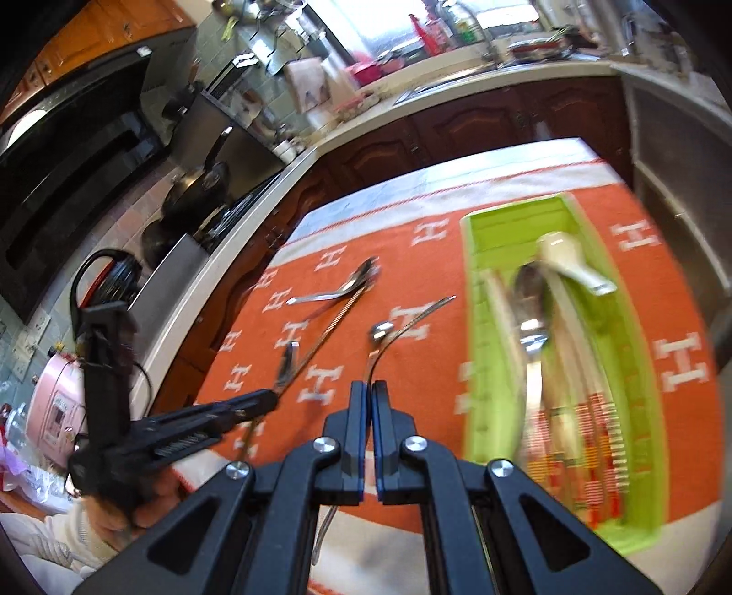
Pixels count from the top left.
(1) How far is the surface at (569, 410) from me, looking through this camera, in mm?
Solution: 148
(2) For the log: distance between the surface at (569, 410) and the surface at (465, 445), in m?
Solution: 0.081
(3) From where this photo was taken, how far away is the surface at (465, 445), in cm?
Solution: 18.0
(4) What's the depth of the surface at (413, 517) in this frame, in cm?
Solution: 16.1
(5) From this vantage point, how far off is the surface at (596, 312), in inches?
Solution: 6.8
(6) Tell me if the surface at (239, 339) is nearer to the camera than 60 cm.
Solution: yep
